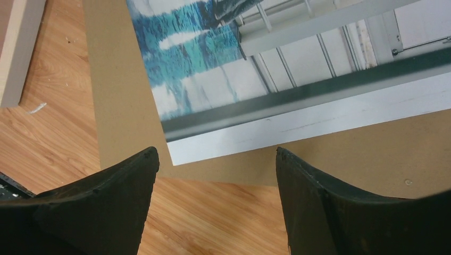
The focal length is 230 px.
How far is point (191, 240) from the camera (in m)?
0.284
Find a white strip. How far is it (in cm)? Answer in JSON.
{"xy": [414, 98], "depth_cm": 17.4}
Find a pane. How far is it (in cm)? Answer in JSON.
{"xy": [423, 17], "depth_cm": 16.7}
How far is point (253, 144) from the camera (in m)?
0.219
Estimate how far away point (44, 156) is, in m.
0.297
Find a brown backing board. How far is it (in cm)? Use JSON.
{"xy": [381, 156], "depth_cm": 18.7}
